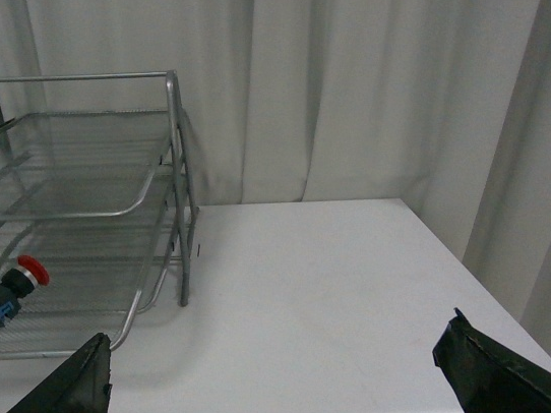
**Question:** Is the rack at <105, 214> within a radius of 9 in around the gripper fingertips?
**Answer:** no

